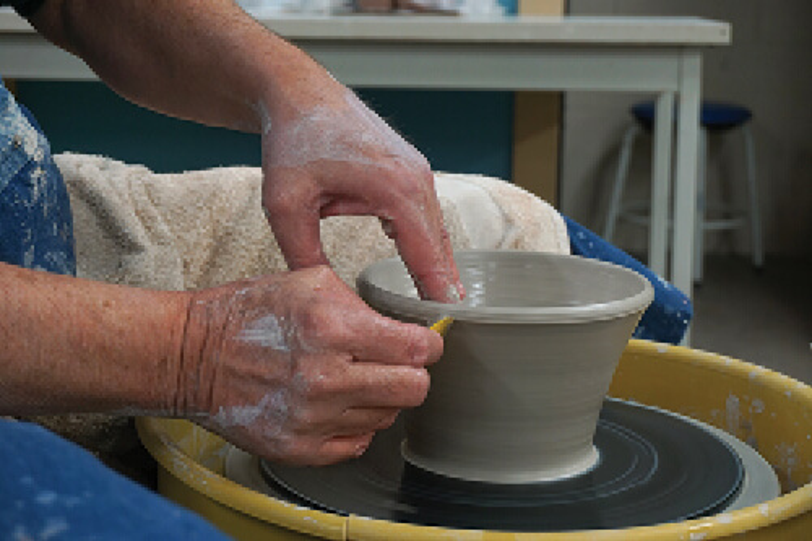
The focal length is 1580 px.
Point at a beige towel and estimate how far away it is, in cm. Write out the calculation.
Position in the image: (244, 247)
Opposite edges: (78, 272), (546, 203)
Size in pixels = √((546 − 78)² + (272 − 203)²) = 473 px
True size ≈ 36.5 cm
Depth = focal length × true size / size in pixels = 1580 × 36.5 / 473 = 121.9 cm
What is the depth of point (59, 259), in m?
1.11
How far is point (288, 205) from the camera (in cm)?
96.0
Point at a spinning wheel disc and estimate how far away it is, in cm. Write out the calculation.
Position in the image: (585, 501)
Opposite edges: (273, 491), (741, 471)
Size in pixels = √((741 − 273)² + (491 − 471)²) = 468 px
True size ≈ 28.6 cm
Depth = focal length × true size / size in pixels = 1580 × 28.6 / 468 = 96.6 cm
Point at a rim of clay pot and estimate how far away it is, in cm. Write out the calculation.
Position in the image: (600, 273)
Opposite edges: (359, 289), (652, 293)
Size in pixels = √((652 − 359)² + (293 − 289)²) = 293 px
True size ≈ 18.0 cm
Depth = focal length × true size / size in pixels = 1580 × 18.0 / 293 = 97.1 cm
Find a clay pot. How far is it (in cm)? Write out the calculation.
Position in the image: (513, 361)
Opposite edges: (426, 468), (595, 260)
Size in pixels = √((595 − 426)² + (468 − 260)²) = 268 px
True size ≈ 16.4 cm
Depth = focal length × true size / size in pixels = 1580 × 16.4 / 268 = 96.7 cm
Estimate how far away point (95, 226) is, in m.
1.19
